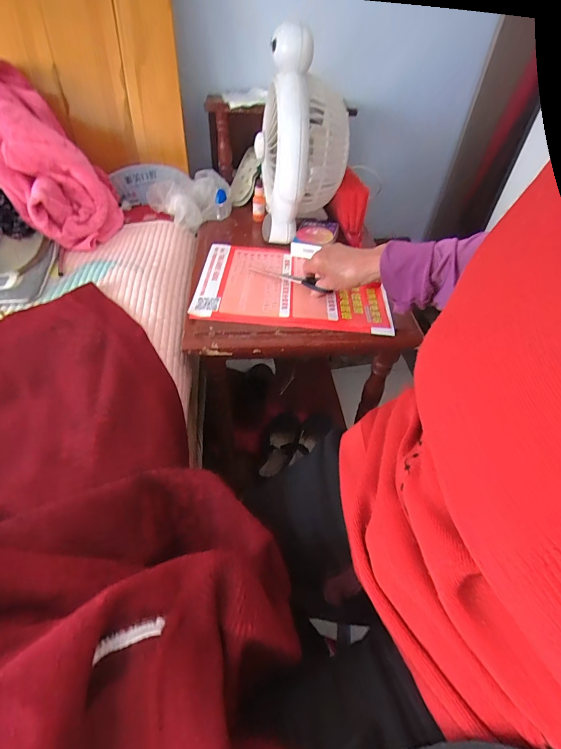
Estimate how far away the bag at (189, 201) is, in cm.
73.2
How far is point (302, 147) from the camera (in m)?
0.540
